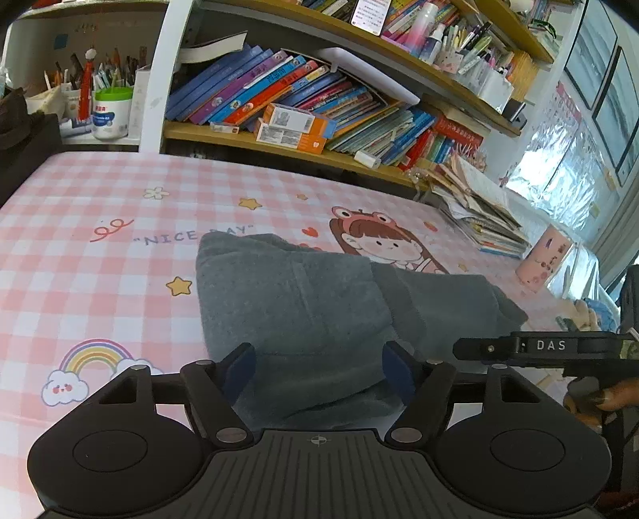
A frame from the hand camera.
distance from the folded grey garment at (304, 304) to the pink cup at (543, 260) ... 65.6 cm.
the folded grey garment at (304, 304) z-depth ... 22.8 cm.
pixel (242, 130) farther than pixel (115, 342) by ... 37.2 cm.
the pink cup at (543, 260) z distance from camera ... 57.3 cm.
3D distance between pixel (231, 224) and pixel (78, 239) ... 19.9 cm.
line length pixel (115, 342) to pixel (179, 292) ... 8.3 cm.
pixel (231, 224) rearward offset from pixel (355, 409) ... 18.1 cm.
pixel (559, 369) depth value ... 39.1 cm.
